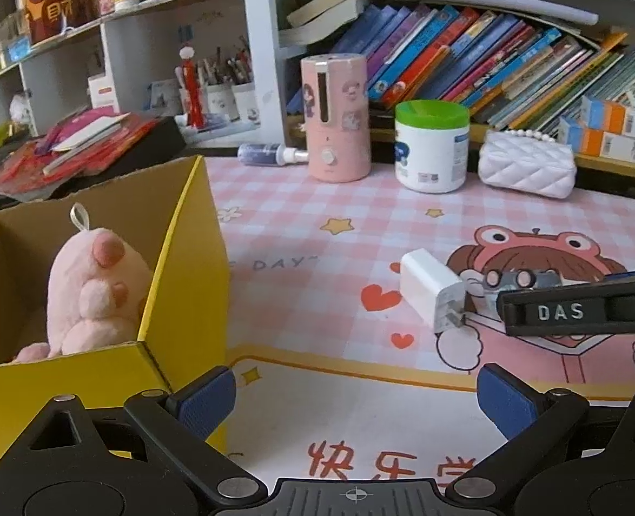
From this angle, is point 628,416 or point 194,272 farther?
point 194,272

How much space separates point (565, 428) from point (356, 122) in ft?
1.555

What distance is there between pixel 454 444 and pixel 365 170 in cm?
39.7

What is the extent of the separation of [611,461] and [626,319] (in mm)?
88

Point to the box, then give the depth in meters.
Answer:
(194, 267), 0.254 meters

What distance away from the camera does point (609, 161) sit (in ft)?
1.519

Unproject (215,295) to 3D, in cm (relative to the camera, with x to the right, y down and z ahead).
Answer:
(-7.9, 2.9, 30.6)

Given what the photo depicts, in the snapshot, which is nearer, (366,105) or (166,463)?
(166,463)

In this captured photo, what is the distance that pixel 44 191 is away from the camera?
0.534 metres

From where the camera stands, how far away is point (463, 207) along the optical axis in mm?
456

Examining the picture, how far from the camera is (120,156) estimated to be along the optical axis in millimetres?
604

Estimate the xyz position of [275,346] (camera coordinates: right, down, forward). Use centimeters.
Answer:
(-3.3, 6.8, 30.5)

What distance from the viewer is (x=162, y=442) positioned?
0.073 metres

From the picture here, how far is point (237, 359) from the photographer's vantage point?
297 millimetres

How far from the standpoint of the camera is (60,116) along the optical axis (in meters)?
0.987

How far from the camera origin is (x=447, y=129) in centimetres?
43.7

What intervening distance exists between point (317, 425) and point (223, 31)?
92.7 cm

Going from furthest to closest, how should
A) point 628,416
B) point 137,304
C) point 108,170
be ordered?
point 108,170, point 137,304, point 628,416
